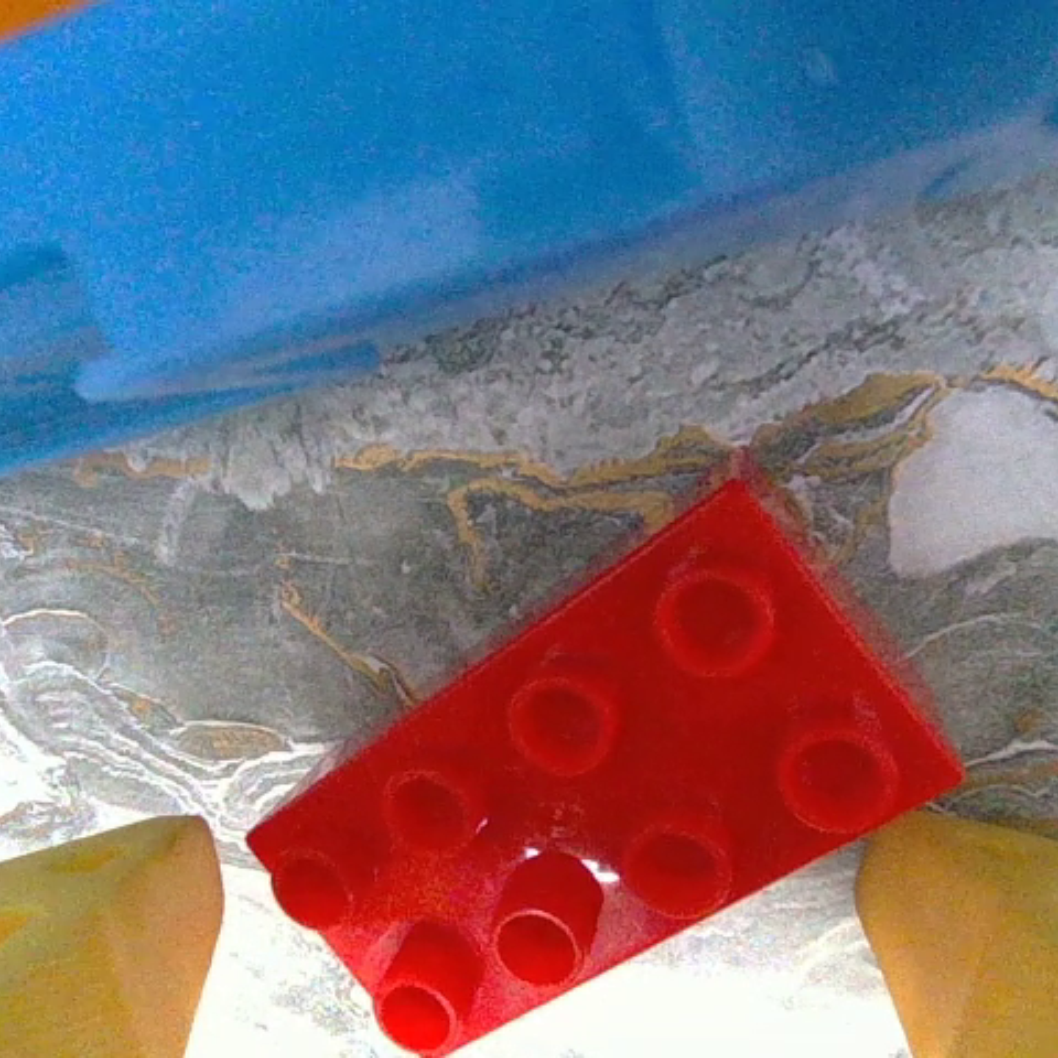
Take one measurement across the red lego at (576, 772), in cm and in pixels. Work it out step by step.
True size ~ 2.9 cm
Opposite edges: (490, 655), (688, 925)
Size in the image = sqrt((688 - 490)**2 + (925 - 655)**2) = 335 px
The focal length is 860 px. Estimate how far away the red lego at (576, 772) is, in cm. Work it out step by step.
Distance from the camera = focal length * true size / size in the image = 860 * 2.9 / 335 = 7.4 cm
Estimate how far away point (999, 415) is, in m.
0.080
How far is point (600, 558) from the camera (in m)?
0.093
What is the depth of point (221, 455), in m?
0.102
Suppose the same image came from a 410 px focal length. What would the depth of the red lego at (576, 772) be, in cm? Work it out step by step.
Distance from the camera = focal length * true size / size in the image = 410 * 2.9 / 335 = 3.5 cm
